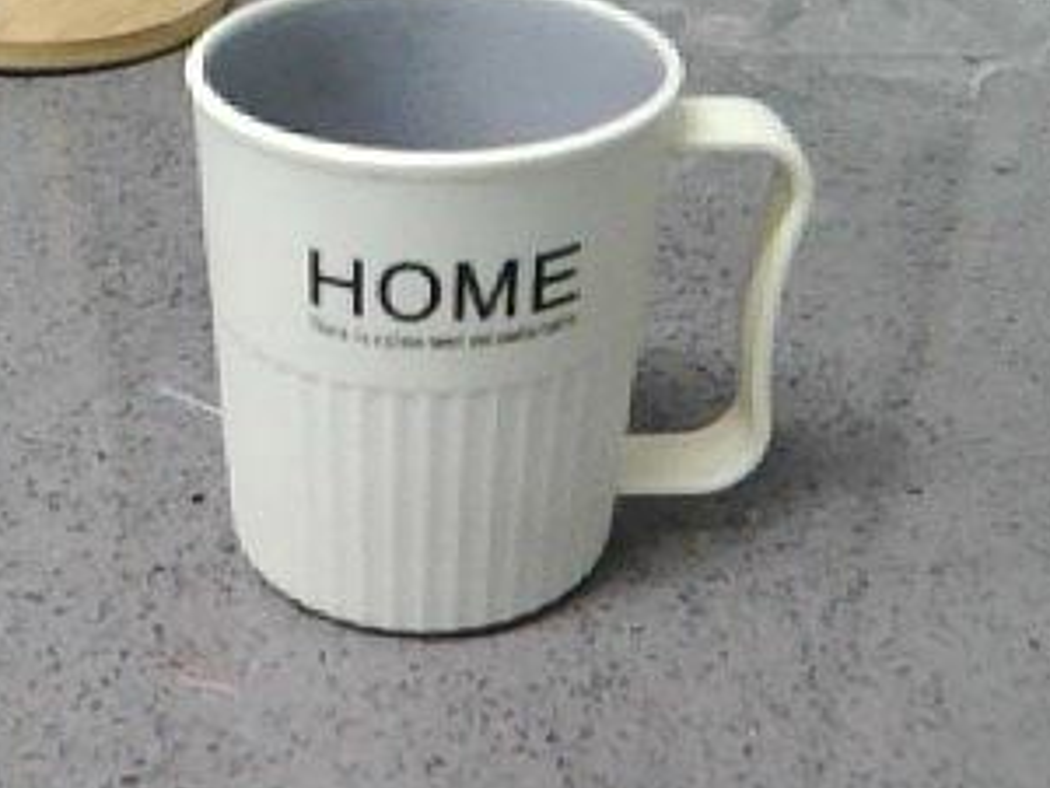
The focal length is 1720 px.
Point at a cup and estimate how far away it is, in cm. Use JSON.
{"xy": [365, 464], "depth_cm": 29.6}
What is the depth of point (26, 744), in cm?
29.7
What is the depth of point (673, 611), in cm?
32.6
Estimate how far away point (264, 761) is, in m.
0.294
